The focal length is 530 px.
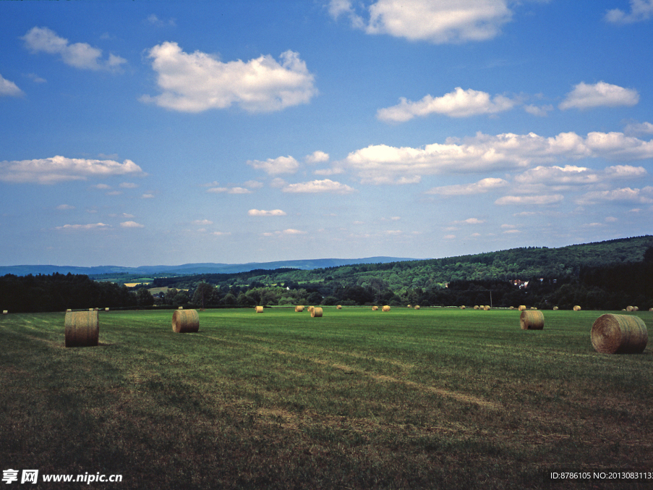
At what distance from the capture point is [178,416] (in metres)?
10.3

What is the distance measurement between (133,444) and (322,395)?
484cm

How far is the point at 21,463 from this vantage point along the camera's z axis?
24.8 feet

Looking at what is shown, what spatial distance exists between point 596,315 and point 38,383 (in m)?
61.7

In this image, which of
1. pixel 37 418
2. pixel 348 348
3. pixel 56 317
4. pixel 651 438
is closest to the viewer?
pixel 651 438

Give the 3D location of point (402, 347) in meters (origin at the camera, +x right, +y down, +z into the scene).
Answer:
(3.41, 4.58, 23.45)

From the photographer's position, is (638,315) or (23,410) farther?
(638,315)

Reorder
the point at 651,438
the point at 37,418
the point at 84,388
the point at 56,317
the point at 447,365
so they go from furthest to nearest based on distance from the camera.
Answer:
the point at 56,317 → the point at 447,365 → the point at 84,388 → the point at 37,418 → the point at 651,438

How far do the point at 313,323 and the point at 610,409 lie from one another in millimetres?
35481

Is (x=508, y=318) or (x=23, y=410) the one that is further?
(x=508, y=318)

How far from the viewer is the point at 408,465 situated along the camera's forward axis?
742 cm

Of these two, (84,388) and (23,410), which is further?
(84,388)

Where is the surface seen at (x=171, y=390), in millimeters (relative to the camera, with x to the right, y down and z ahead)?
(-3792, 3573, 12991)

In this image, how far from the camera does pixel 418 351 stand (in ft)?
70.7

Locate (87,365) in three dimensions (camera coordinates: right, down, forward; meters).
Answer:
(-8.10, 4.08, 18.01)

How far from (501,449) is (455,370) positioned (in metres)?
7.99

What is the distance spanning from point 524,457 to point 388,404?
395 cm

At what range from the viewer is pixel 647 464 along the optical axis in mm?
7306

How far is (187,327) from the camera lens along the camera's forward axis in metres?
33.9

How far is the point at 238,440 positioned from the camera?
862cm

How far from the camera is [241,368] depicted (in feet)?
54.9

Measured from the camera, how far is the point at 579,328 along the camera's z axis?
120 feet

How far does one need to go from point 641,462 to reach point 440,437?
2940 mm
